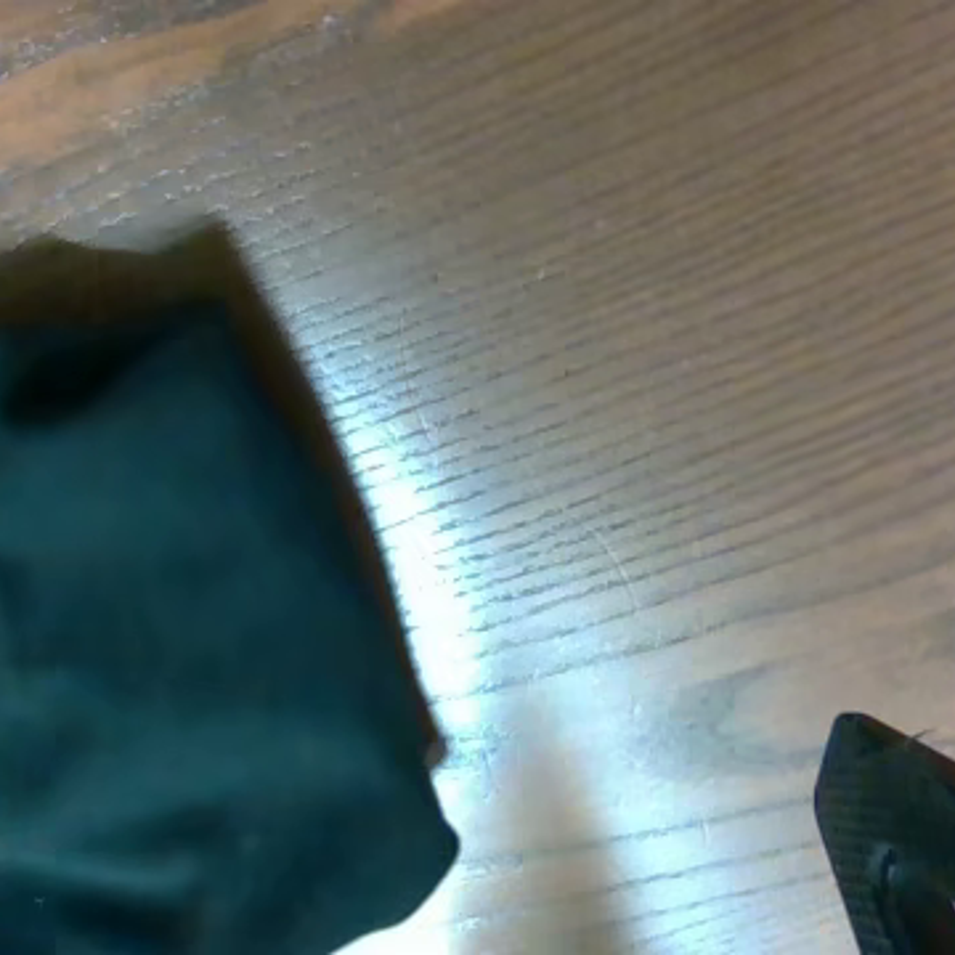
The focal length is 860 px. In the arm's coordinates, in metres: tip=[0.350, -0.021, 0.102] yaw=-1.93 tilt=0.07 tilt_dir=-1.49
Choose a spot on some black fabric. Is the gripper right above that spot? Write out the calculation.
Black fabric: pixel (3, 539)
Going straight down, the gripper lands at: (358, 434)
Error right in the image: about -0.082 m
Error up in the image: about -0.021 m
Image right, in the arm's axes = (cos(yaw), sin(yaw)) = (cos(-1.93), sin(-1.93)) = (-0.352, -0.936)
Image up, in the arm's axes = (-sin(yaw), cos(yaw)) = (0.936, -0.352)
Move = error right * image right + error up * image up = -0.082 * (-0.352, -0.936) + (-0.021) * (0.936, -0.352) = (0.009, 0.084) m
Goal = tip + move = (0.350, -0.021) + (0.009, 0.084) = (0.359, 0.063) m
Distance to move = sqrt(0.009^2 + 0.084^2) = 0.084 m
Lined up (within 0.02 m)? 0.084 >= 0.02, so no
